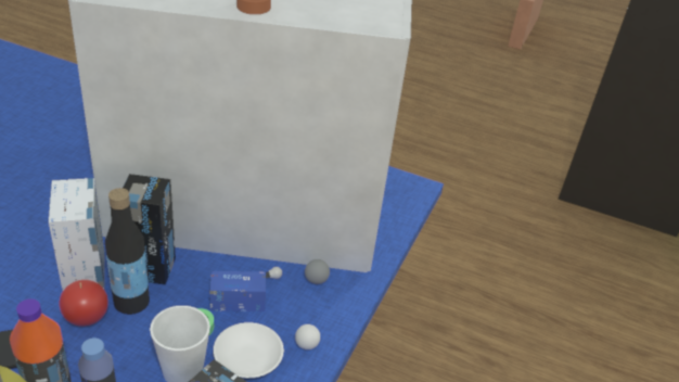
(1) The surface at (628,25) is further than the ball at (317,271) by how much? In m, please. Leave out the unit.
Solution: 1.31
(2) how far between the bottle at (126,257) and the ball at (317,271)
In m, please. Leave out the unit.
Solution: 0.33
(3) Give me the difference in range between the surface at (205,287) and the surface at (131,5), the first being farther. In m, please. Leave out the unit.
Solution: 0.21
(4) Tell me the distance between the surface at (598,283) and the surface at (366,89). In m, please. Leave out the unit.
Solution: 1.88
